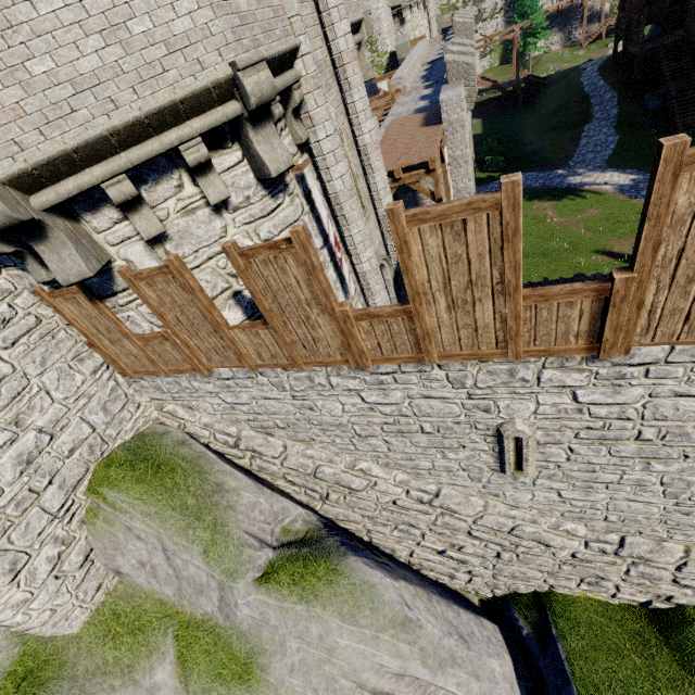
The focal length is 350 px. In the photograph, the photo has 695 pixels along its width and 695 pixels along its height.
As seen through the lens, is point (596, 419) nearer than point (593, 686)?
Yes

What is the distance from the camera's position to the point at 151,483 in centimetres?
669

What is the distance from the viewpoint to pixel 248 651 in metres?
6.53

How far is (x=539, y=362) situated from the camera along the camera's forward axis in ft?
14.1

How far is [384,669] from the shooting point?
6879mm

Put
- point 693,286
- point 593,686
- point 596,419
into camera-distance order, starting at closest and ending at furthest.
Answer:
1. point 693,286
2. point 596,419
3. point 593,686

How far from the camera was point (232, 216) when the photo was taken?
18.2 ft

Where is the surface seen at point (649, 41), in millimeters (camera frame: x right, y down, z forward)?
(26517, -26803, 30469)

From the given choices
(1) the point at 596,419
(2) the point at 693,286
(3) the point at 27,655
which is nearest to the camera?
(2) the point at 693,286

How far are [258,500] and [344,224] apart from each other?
20.6 feet

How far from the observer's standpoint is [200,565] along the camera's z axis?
6.41 meters

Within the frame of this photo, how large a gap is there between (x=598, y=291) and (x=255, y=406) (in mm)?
5741

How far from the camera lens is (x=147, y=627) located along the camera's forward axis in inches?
260

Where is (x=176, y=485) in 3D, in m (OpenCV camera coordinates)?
(-3.37, 2.73, 6.85)

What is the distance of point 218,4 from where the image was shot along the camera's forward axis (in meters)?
3.98

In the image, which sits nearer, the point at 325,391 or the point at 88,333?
the point at 325,391

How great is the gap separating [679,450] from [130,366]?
361 inches

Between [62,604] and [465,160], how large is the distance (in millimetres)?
19715

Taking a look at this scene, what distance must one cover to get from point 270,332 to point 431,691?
820 cm

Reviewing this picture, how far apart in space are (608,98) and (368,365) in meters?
43.4

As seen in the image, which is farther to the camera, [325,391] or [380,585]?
[380,585]

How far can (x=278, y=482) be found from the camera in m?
8.45

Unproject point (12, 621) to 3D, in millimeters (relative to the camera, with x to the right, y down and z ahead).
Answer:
(-5400, 4420, 5602)
